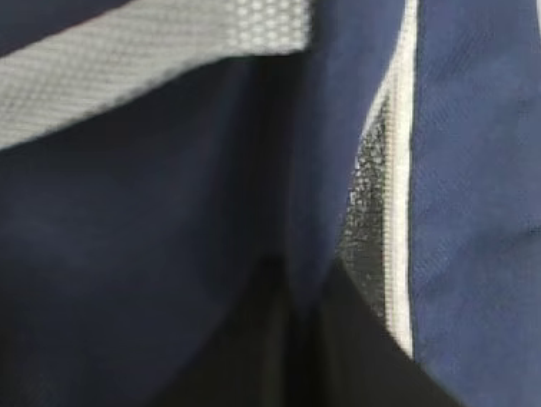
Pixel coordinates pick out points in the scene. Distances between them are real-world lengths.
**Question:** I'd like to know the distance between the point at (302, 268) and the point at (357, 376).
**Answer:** 1.2 inches

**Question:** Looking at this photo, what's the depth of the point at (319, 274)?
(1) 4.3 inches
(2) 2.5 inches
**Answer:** 1

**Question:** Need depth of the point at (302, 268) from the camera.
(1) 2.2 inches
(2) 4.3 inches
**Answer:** 2

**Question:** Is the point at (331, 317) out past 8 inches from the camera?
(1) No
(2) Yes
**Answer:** 1

